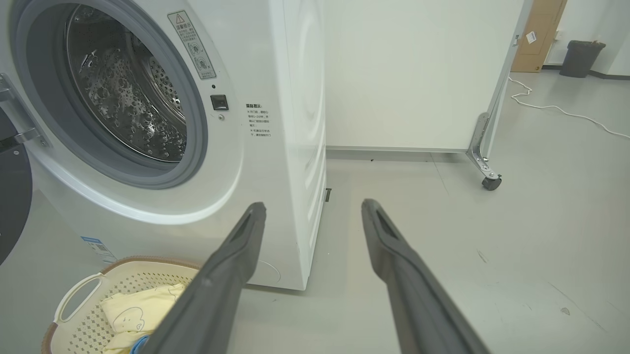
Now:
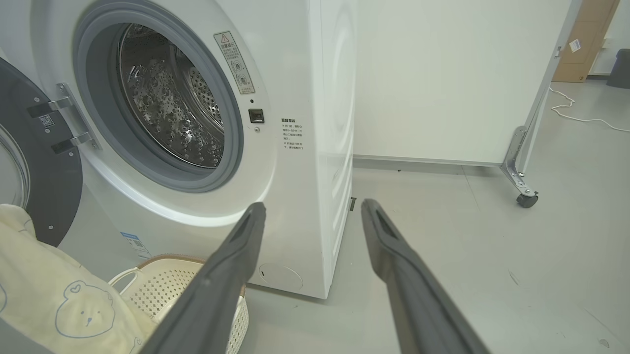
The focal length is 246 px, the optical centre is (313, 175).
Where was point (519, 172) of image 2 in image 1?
[483, 157]
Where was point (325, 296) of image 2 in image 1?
[303, 287]
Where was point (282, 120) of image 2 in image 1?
[247, 105]
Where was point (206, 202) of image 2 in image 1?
[173, 199]
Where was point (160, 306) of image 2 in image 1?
[130, 312]
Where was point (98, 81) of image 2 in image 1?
[43, 71]
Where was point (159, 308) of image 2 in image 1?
[130, 313]
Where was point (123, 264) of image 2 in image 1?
[84, 270]
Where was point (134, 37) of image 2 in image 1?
[84, 23]
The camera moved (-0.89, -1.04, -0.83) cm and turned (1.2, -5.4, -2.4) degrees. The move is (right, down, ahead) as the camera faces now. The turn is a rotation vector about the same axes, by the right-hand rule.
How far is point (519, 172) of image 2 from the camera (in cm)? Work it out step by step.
In image 1: (483, 157)
Lens distortion: small
Corrected for the turn = (483, 157) rotated by (-1.2, 5.4, 2.4) degrees = (520, 169)
Parallax in y = 169 - 172 = -3 px, too small to triangulate
Estimated depth: about 90.4 cm
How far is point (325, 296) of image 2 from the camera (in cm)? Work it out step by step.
In image 1: (303, 287)
Lens distortion: small
Corrected for the turn = (303, 287) rotated by (-1.2, 5.4, 2.4) degrees = (321, 293)
Parallax in x = 321 - 325 = -4 px, too small to triangulate
Estimated depth: about 55.5 cm
